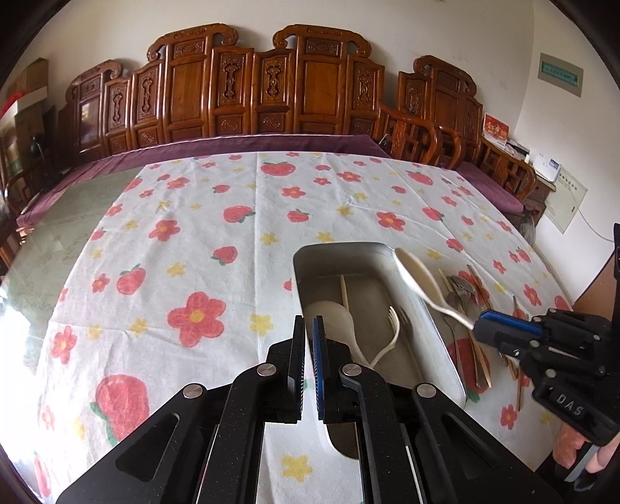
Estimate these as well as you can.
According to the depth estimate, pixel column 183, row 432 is 1.9 inches from the camera.
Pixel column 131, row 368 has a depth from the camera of 7.1 inches.
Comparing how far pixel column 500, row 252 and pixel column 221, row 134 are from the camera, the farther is pixel column 221, row 134.
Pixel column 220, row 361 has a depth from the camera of 8.2 inches.
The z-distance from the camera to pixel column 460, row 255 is 14.1 inches.
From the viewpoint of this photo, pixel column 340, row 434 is 6.6 inches away.
